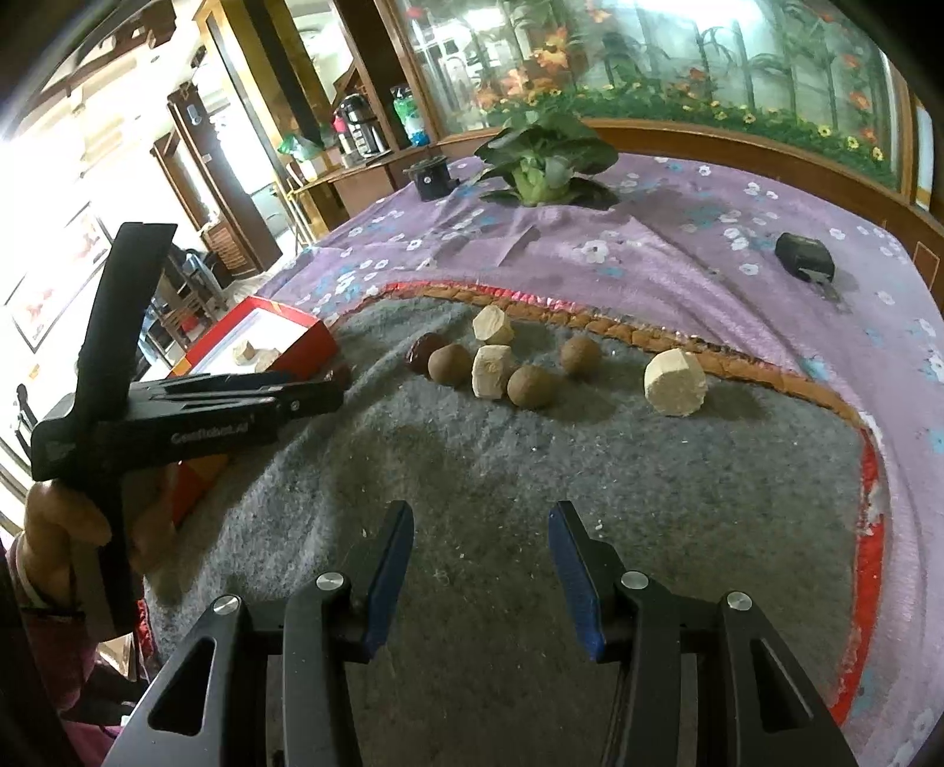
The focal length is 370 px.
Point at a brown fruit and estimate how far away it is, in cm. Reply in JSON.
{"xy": [450, 363], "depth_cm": 19.5}
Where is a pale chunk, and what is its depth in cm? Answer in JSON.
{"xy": [677, 384], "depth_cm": 14.5}
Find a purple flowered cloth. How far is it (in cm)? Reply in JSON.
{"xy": [683, 256], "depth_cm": 21.2}
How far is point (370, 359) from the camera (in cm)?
24.8
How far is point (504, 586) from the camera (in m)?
0.134
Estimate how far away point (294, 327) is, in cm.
31.9
